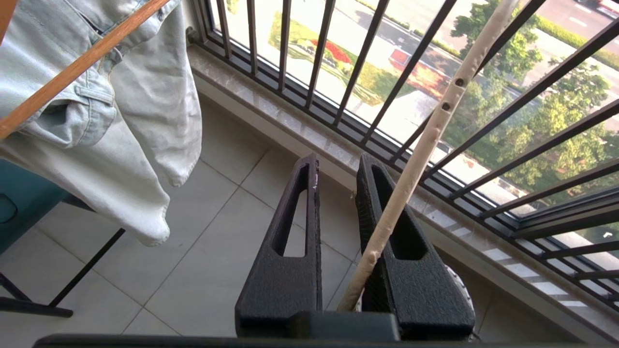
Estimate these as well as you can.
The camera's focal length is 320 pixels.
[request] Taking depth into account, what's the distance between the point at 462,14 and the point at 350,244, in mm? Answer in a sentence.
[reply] A straight line from the point at 462,14 to the point at 350,244 would be 983 mm long.
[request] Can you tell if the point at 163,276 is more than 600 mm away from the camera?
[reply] Yes.
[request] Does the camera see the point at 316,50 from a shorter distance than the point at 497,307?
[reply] Yes.
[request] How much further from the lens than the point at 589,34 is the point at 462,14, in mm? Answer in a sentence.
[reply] In this image, the point at 462,14 is behind the point at 589,34 by roughly 92 mm.
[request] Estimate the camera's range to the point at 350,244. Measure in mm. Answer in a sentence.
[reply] The z-distance from the camera to the point at 350,244 is 1387 mm.
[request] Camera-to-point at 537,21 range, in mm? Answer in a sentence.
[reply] Along the camera's viewing axis, the point at 537,21 is 575 mm out.
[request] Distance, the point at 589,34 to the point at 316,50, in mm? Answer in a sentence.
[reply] The point at 589,34 and the point at 316,50 sit about 631 mm from each other.
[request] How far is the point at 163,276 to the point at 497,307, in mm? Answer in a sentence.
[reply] Between the point at 163,276 and the point at 497,307, the distance is 1420 mm.
